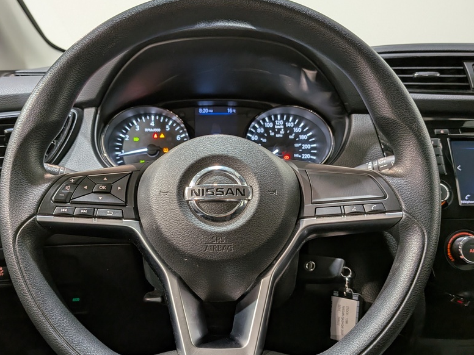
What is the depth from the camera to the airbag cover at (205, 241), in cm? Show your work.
Edge pixels: (217, 134), (217, 301)
Real span across the line of sight ≈ 14.8 cm
Span in pixels = 301 - 134 = 167 px
Focal length ≈ 430 px
Distance from the camera = focal length * real span / span in pixels = 430 * 14.8 / 167 = 38.1 cm
